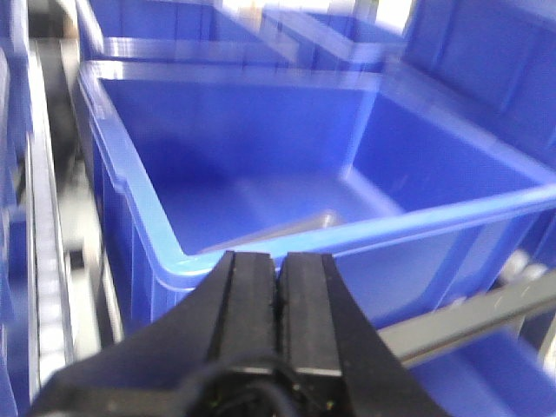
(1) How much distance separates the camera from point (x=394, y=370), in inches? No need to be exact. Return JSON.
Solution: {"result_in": 3}
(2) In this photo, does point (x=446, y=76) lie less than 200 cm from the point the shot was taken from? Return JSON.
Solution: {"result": true}
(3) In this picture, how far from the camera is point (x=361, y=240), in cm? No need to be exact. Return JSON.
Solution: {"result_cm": 33}
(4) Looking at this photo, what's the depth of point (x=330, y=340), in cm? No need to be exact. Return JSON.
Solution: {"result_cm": 8}
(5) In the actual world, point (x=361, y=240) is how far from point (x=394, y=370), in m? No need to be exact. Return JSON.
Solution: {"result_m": 0.26}
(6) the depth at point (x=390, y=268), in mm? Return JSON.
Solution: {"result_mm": 391}
